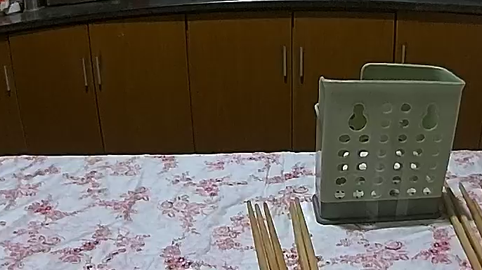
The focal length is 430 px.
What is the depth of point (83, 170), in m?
0.537
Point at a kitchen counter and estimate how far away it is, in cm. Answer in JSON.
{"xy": [264, 1], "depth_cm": 146.1}
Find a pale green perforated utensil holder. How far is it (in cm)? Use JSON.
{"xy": [388, 143], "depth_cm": 38.5}
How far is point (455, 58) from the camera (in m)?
1.534
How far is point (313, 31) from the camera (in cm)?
151.0
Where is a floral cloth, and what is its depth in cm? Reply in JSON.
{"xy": [138, 261], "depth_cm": 36.5}
